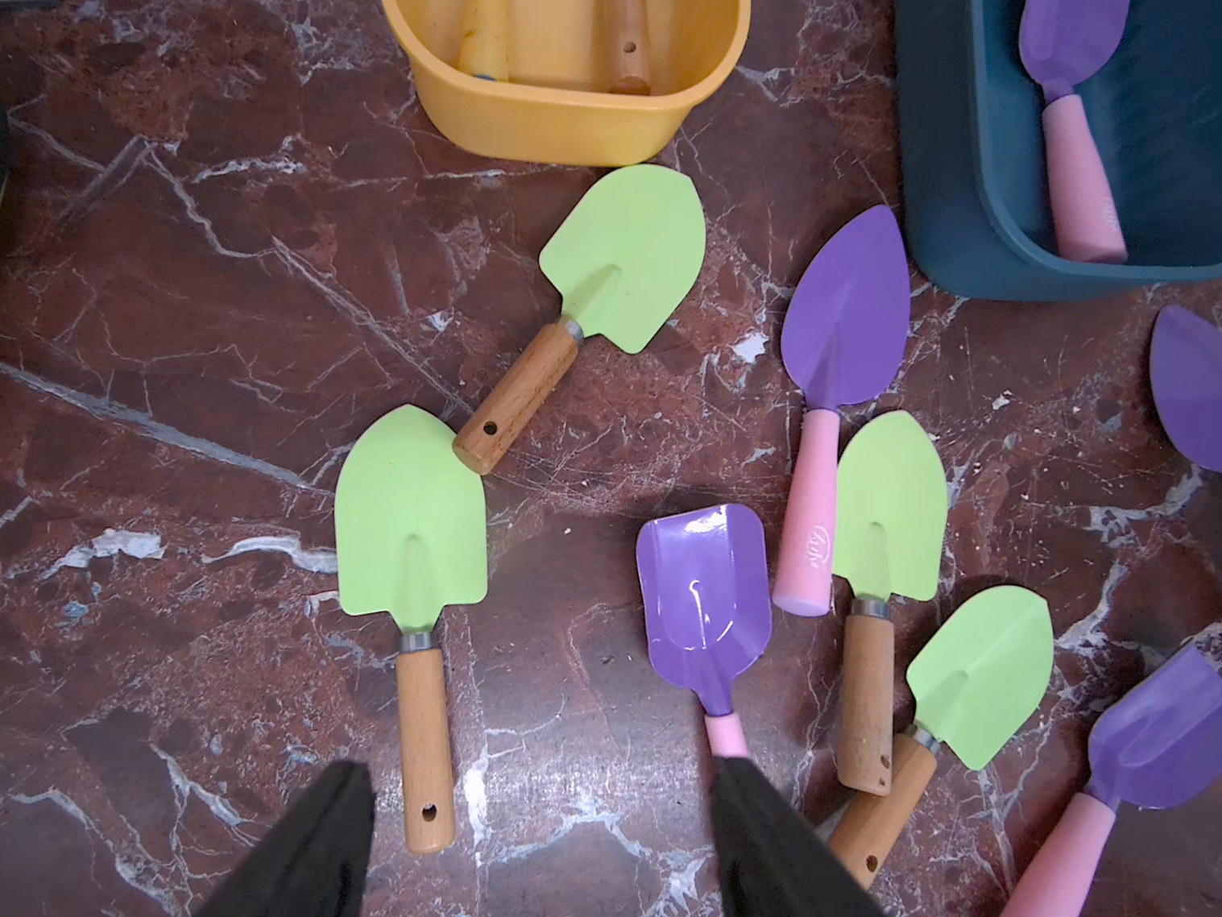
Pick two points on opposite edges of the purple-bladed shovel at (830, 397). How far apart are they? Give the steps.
Real size ≈ 21.4 cm
Opposite edges: (784, 610), (872, 208)
Apparent size = √((872 − 784)² + (610 − 208)²) = 412 px
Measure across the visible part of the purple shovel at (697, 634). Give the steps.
Real size ≈ 6.6 cm
Opposite edges: (648, 641), (771, 626)
Apparent size = √((771 − 648)² + (641 − 626)²) = 124 px
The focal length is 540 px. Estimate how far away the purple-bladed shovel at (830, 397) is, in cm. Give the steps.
Depth = focal length × real size ÷ apparent size = 540 × 21.4 ÷ 412 = 28.0 cm
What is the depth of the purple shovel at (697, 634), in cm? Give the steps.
Depth = focal length × real size ÷ apparent size = 540 × 6.6 ÷ 124 = 28.7 cm
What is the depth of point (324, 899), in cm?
7.9
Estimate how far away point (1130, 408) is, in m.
0.333
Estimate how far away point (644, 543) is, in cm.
26.9
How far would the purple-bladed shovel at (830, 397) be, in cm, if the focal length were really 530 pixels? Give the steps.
Depth = focal length × real size ÷ apparent size = 530 × 21.4 ÷ 412 = 27.5 cm
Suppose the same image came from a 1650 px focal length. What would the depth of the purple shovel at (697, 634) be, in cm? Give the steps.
Depth = focal length × real size ÷ apparent size = 1650 × 6.6 ÷ 124 = 87.8 cm
